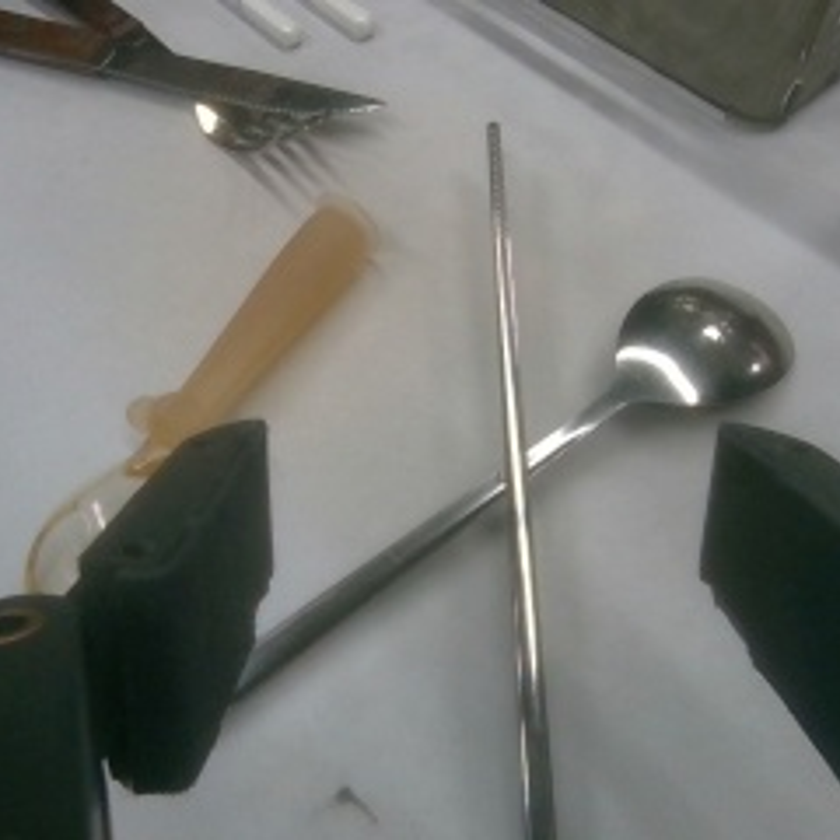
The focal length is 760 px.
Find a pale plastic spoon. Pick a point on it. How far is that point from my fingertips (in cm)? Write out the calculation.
Where the fingertips would meet: pixel (479, 465), depth ~ 11.2 cm
Pale plastic spoon: pixel (320, 264), depth ~ 19.6 cm
Ahead = object depth - fingertip depth = 19.6 - 11.2 = 8.4 cm
Right of the fingertips ~ -3.4 cm
Down from the fingertips ~ -4.7 cm
Total distance = sqrt(ahead**2 + right**2 + down**2) = sqrt(8.4**2 + (-3.4)**2 + (-4.7)**2) = 10.2 cm
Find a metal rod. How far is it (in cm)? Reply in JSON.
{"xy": [537, 764], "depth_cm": 14.7}
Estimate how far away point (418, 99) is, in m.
0.245
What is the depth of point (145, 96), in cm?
25.8
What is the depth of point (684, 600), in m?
0.160
